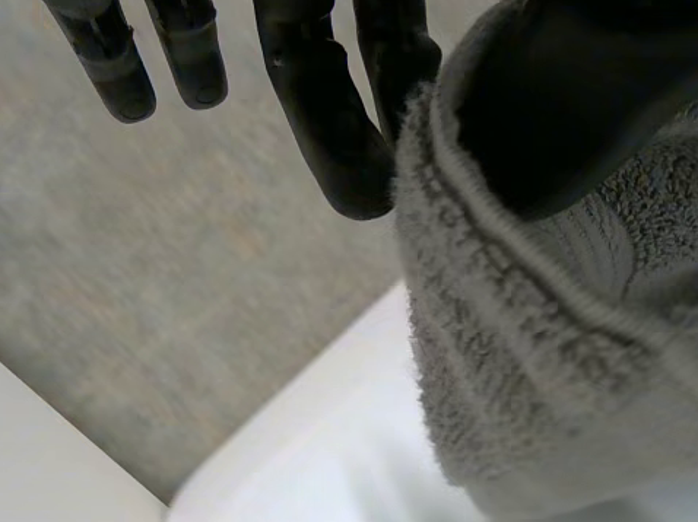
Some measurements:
- sensor-to-spot at [67, 117] distance (centimeters): 57.6
- Euclidean the spot at [384, 512]–the spot at [229, 223] (centimeters): 37.2
- the spot at [124, 190] observed depth (centimeters): 59.3
